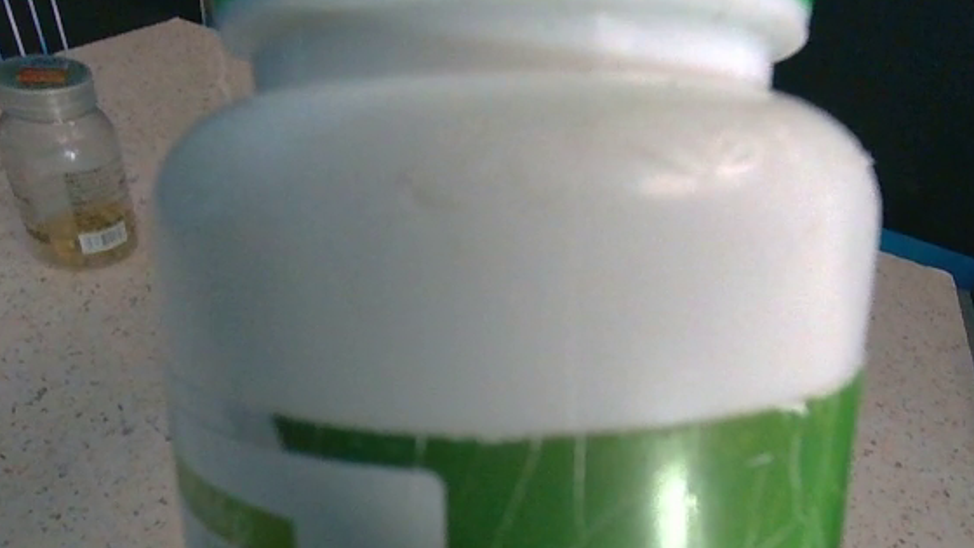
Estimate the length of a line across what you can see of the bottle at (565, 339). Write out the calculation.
Actual span ≈ 5.4 cm
Endpoints: (166, 339), (865, 339)
Span in pixels = 865 - 166 = 699 px
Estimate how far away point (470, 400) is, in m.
0.042
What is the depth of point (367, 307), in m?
0.042
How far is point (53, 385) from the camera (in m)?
0.291
